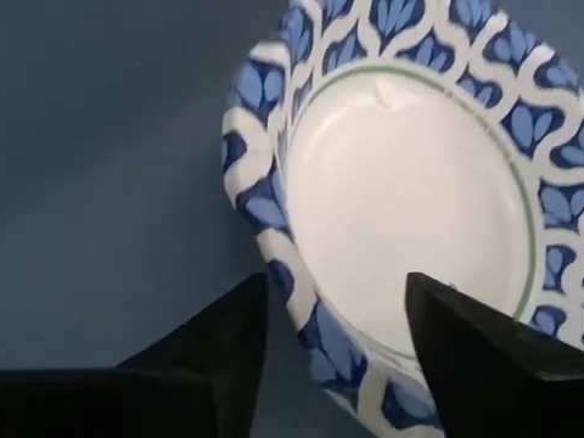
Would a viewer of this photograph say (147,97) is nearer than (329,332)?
No

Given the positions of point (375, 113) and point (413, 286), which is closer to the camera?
point (413, 286)

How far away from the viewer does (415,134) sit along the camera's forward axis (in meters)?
0.198

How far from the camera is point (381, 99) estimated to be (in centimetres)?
19.5

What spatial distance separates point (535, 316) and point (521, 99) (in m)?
0.107

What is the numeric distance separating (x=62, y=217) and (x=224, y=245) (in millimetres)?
58

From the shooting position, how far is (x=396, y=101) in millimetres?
197

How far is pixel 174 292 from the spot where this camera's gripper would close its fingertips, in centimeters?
6.6

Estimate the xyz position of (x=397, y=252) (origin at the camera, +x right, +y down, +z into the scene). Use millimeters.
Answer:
(46, 15, 172)

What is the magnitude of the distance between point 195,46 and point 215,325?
16.0cm

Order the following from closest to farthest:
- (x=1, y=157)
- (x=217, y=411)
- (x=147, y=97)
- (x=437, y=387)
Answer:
1. (x=217, y=411)
2. (x=437, y=387)
3. (x=1, y=157)
4. (x=147, y=97)

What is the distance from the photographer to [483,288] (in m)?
0.186

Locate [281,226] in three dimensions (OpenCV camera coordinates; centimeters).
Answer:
(-0.3, 0.2, 10.9)

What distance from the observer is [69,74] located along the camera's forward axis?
6.35 inches

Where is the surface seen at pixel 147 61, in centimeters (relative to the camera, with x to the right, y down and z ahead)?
(-6.5, -7.1, 17.8)

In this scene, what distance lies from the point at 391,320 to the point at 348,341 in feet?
0.207

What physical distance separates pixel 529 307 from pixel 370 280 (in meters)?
0.085

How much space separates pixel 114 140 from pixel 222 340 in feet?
0.391

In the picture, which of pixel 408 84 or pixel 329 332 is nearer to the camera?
pixel 329 332

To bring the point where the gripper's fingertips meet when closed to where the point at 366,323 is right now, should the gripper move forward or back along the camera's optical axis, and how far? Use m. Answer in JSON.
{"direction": "forward", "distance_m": 0.046}

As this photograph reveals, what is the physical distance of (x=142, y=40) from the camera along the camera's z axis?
181mm

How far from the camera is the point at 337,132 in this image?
18.6 cm

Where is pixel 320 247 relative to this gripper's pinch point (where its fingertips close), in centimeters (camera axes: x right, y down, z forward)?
(-0.1, -0.9, 4.9)

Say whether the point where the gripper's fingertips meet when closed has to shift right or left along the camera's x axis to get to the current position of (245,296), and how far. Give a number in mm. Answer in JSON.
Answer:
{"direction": "left", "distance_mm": 23}

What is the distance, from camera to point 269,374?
0.145m

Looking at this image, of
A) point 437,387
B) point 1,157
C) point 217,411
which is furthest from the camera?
point 1,157

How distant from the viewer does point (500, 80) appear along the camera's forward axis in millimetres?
193
